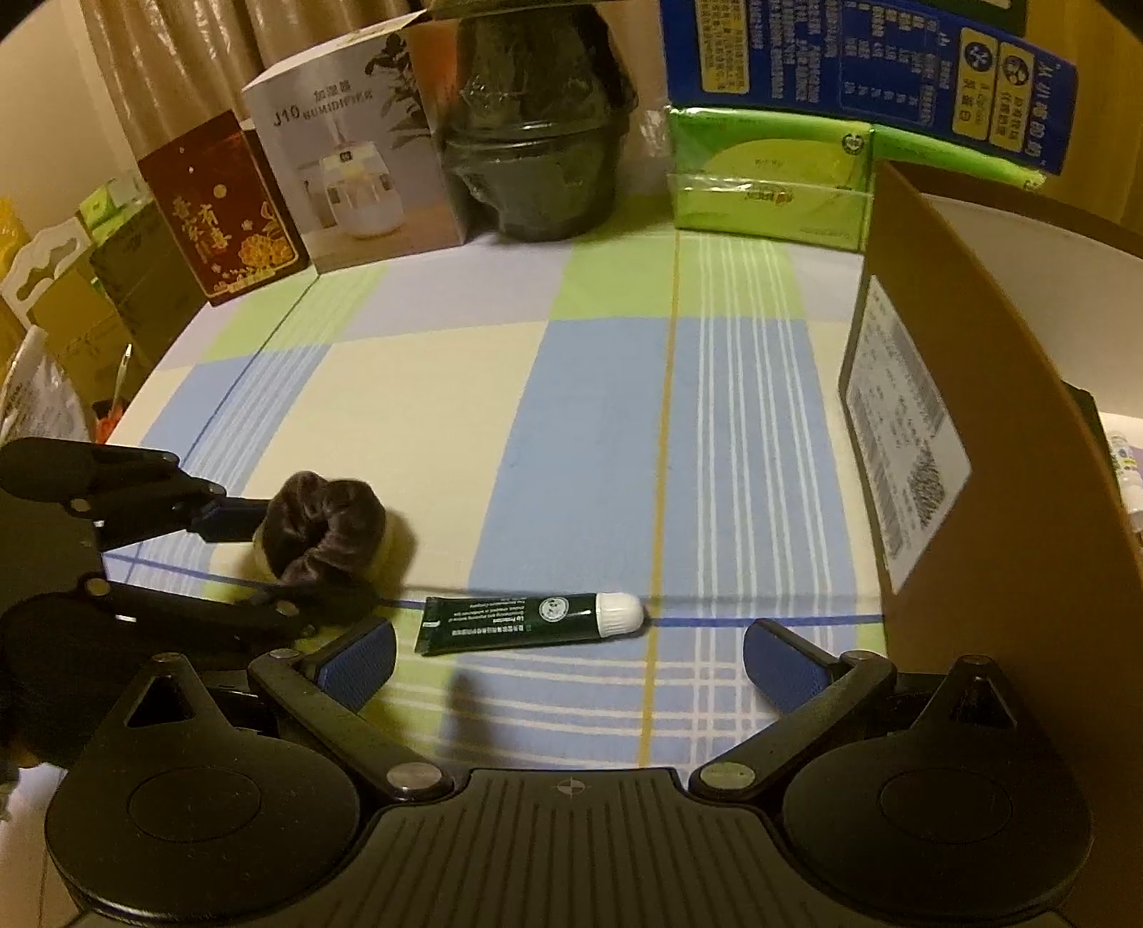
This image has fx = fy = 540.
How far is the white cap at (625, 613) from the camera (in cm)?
18.8
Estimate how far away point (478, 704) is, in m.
0.17
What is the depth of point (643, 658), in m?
0.18
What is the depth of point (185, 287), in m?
0.89
